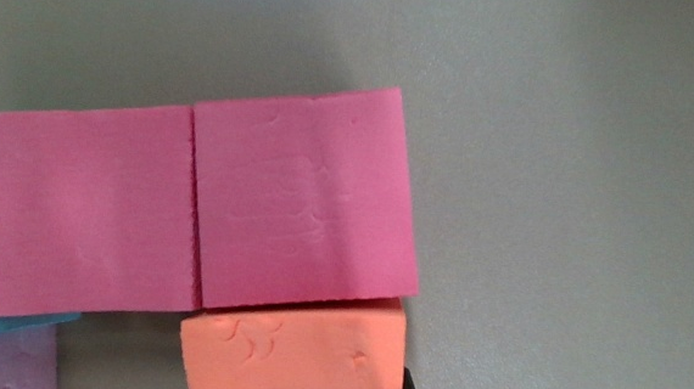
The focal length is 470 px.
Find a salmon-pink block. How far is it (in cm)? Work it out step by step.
Pixel: (304, 204)
Opposite edges: (199, 206), (409, 191)
Apparent size = sqrt((409 - 199)^2 + (206 - 191)^2) = 211 px
True size: about 5.9 cm
Distance from the camera = focal length * true size / apparent size = 470 * 5.9 / 211 = 13.1 cm
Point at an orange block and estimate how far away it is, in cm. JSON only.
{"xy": [297, 387], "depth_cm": 12.6}
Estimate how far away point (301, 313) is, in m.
0.12
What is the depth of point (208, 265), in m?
0.13
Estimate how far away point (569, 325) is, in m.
0.19
